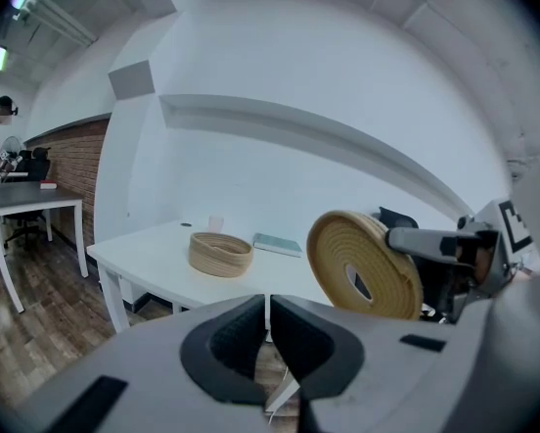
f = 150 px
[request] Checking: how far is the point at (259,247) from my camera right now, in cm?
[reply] ~70.6 cm
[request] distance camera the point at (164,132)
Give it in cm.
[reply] ~75.7 cm
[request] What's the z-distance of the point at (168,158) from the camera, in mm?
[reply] ~792 mm
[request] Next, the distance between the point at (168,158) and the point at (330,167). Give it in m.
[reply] ~1.001 m
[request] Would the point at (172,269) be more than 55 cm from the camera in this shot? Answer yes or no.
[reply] No
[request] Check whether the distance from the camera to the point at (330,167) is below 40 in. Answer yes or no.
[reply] Yes
